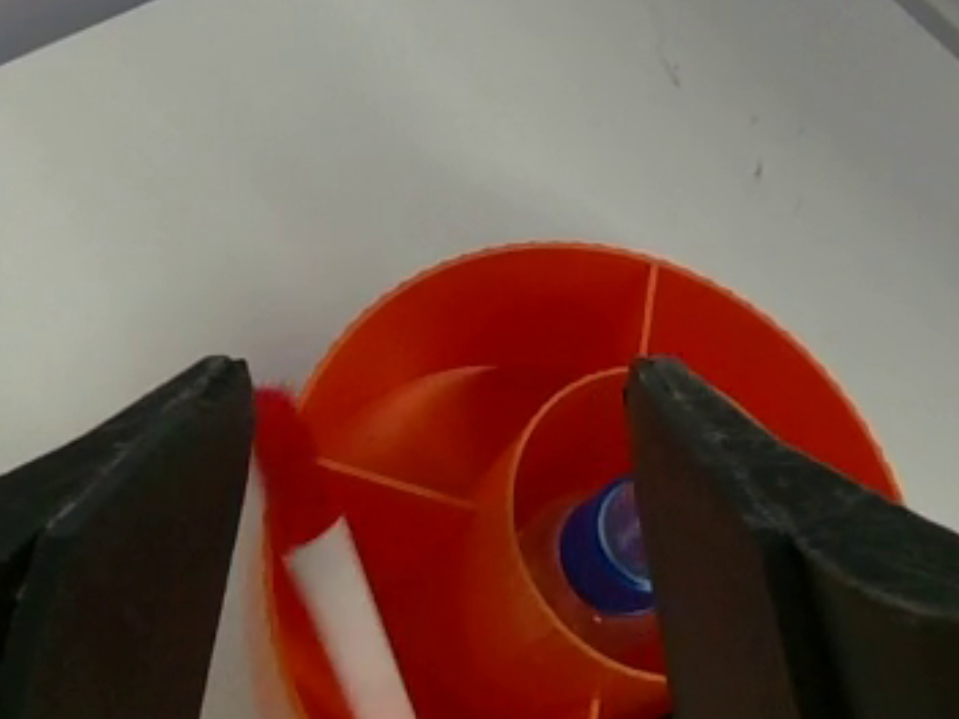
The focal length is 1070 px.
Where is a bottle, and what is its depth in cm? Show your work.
Location: (583, 545)
Endpoints: (573, 499), (603, 652)
Span in pixels = √((603 − 573)² + (652 − 499)²) = 156 px
Physical span ≈ 2.7 cm
Depth = focal length × physical span / span in pixels = 1070 × 2.7 / 156 = 18.5 cm
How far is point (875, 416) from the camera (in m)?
0.37
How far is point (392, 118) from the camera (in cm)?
38.5
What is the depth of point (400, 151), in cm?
37.8
